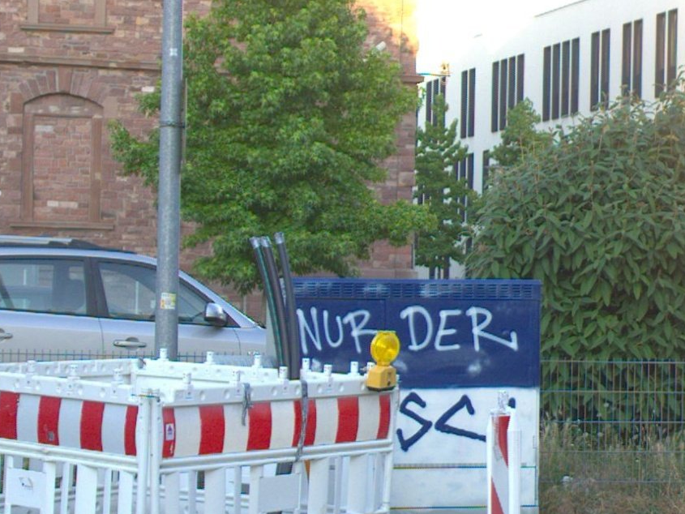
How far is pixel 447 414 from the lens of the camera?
57.9 feet

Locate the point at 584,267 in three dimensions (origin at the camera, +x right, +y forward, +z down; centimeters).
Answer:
(177, 2034, 7)

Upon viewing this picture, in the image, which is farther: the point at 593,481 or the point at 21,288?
the point at 21,288

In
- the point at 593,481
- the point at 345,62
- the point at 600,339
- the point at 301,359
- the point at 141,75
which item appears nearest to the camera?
the point at 301,359

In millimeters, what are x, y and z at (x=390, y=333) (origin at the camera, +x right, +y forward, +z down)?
(305, 17585, 481)

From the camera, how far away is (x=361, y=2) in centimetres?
4812

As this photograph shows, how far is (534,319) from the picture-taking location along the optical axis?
17.8 metres

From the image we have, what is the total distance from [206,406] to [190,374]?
2822 mm

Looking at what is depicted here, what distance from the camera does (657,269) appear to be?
2013 centimetres

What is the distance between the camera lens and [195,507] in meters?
14.1

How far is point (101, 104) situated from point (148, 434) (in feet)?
134

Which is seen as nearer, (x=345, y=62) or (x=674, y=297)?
(x=674, y=297)

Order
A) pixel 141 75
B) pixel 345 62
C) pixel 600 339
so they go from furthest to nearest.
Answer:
pixel 141 75 > pixel 345 62 > pixel 600 339

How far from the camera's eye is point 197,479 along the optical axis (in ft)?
46.3

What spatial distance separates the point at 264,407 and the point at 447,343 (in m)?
3.30

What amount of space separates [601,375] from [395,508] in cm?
506

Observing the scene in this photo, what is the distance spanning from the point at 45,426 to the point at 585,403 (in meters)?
6.47

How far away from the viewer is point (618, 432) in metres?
20.8

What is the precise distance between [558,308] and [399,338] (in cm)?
269

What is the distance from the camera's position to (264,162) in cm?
4695

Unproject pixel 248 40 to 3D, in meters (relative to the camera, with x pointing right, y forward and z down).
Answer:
(-1.61, 47.72, -3.69)

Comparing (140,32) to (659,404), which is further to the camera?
(140,32)

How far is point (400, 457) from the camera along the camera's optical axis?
15.6 metres
